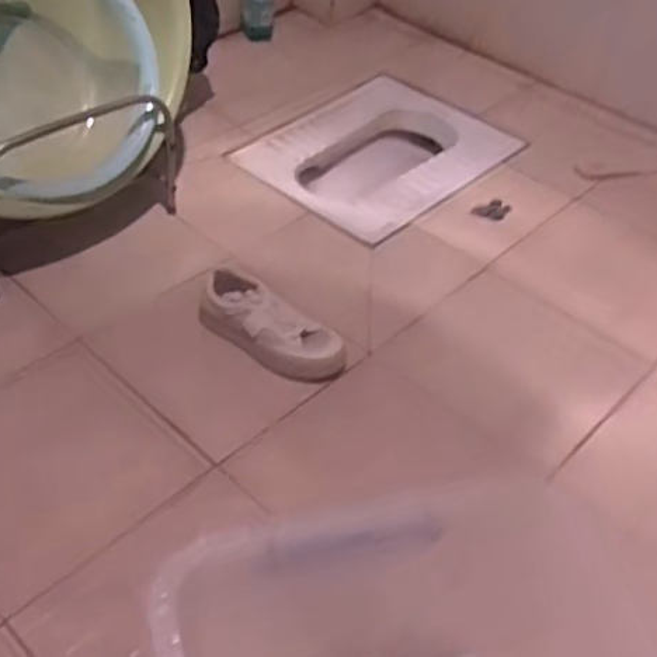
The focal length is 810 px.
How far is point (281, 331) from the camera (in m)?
1.110
